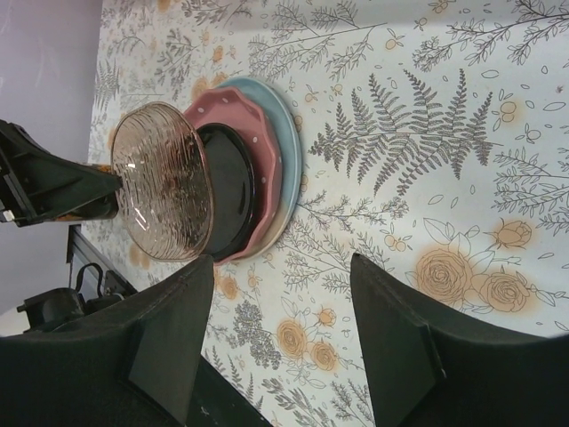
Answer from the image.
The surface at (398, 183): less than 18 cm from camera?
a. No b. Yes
a. No
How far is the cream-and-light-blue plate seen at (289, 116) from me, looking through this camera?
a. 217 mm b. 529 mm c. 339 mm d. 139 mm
c. 339 mm
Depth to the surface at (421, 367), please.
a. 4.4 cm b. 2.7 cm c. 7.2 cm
c. 7.2 cm
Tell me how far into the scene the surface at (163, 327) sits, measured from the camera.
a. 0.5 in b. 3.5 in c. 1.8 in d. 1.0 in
b. 3.5 in
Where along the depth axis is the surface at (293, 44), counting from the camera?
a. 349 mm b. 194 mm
a. 349 mm
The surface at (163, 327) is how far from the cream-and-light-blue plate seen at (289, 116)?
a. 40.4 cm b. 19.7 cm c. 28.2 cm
c. 28.2 cm
